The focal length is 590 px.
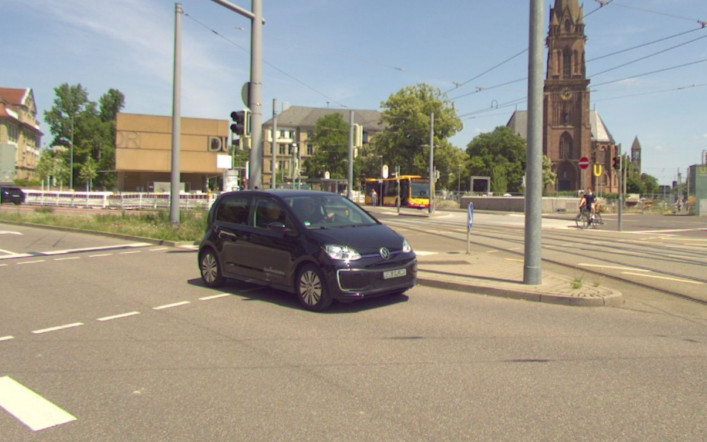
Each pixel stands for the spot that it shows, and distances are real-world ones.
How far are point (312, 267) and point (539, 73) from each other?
13.5ft

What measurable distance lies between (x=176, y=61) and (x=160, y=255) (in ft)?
27.3

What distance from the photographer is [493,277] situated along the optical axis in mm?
8823

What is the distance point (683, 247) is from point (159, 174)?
47953mm

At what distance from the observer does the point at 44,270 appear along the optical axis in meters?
11.2

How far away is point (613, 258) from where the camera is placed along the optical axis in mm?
12881

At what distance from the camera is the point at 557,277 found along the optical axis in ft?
28.4

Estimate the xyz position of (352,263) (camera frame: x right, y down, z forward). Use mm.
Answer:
(-5, 521, 7656)

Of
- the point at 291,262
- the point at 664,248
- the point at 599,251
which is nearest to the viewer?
the point at 291,262

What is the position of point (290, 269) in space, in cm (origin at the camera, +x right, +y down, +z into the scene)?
(-77, 59, 750)

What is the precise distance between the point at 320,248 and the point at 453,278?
2.30m

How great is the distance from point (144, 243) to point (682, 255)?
13559 millimetres

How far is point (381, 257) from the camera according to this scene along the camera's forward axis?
26.1 feet

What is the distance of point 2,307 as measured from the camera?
795 cm

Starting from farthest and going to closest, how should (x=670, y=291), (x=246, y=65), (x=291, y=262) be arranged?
(x=246, y=65), (x=670, y=291), (x=291, y=262)

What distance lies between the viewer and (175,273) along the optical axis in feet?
34.5

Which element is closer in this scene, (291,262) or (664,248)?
(291,262)

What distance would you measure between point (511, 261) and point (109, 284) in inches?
273

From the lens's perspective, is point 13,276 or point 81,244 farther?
point 81,244

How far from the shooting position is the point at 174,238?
15.6 metres

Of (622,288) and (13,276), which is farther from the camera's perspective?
(13,276)

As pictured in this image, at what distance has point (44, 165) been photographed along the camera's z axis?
62.1 meters

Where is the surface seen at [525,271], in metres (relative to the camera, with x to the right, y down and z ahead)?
(2.85, 0.81, 9.49)
